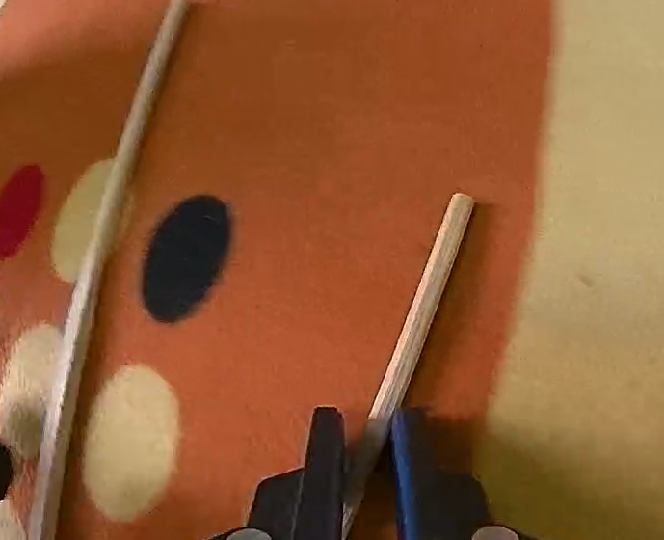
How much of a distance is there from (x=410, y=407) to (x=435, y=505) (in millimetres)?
33

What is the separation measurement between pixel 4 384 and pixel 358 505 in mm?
118

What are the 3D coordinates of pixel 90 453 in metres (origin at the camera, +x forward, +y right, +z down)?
(0.147, -0.066, 0.049)

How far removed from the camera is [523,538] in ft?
0.262

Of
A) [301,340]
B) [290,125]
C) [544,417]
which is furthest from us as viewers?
[290,125]

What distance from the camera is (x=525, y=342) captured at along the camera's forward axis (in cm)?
12.5

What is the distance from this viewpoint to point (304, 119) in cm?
16.4

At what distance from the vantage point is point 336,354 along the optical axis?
13.7 centimetres

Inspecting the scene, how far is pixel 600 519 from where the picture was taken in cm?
10.7

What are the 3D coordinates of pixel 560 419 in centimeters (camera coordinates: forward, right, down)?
(11.7, 4.8, 3.2)

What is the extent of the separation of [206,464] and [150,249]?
0.063m

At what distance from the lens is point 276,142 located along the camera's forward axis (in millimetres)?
164

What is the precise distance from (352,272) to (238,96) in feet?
0.231

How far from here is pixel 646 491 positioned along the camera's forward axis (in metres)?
0.105

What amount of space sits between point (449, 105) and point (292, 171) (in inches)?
1.80

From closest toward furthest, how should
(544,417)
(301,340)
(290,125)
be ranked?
(544,417)
(301,340)
(290,125)

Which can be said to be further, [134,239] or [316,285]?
[134,239]

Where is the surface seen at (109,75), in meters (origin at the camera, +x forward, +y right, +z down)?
(0.199, -0.082, -0.071)

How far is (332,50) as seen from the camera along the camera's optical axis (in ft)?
0.560

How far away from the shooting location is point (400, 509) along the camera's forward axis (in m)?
0.091

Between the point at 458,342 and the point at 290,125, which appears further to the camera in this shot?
the point at 290,125

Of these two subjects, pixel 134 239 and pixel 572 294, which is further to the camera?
pixel 134 239

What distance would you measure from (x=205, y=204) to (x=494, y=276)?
3.20 inches
